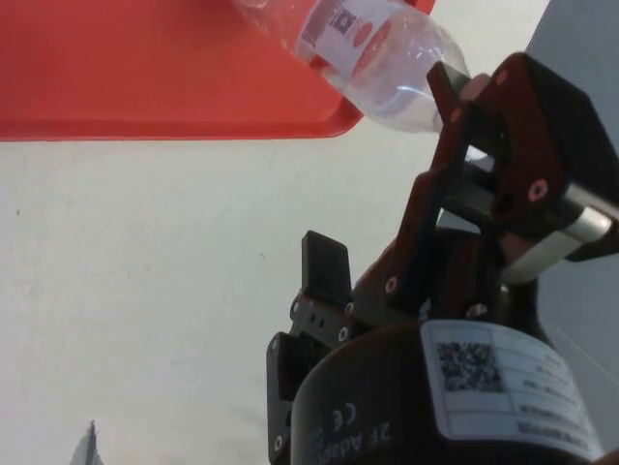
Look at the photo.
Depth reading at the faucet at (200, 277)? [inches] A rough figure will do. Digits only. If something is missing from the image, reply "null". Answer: null
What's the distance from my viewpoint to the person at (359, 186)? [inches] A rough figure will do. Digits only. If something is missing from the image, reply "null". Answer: null
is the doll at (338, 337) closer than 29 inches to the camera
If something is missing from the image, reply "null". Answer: null
please estimate depth for the bottle at (377, 48)
[inches] A rough figure will do. Digits only. If something is missing from the image, reply "null". Answer: 12
How far is the spot at pixel (380, 74) from me, looking through this camera? [inches] A rough figure will do. Digits only. Answer: 12
What's the camera depth reading for the spot at pixel (254, 49)? [inches] A rough figure will do. Digits only. Answer: 18
Find the distance between the tray at (145, 68) and the camera. [inches] A rough figure will do. Digits only. If something is missing from the image, reply "null". Answer: 16
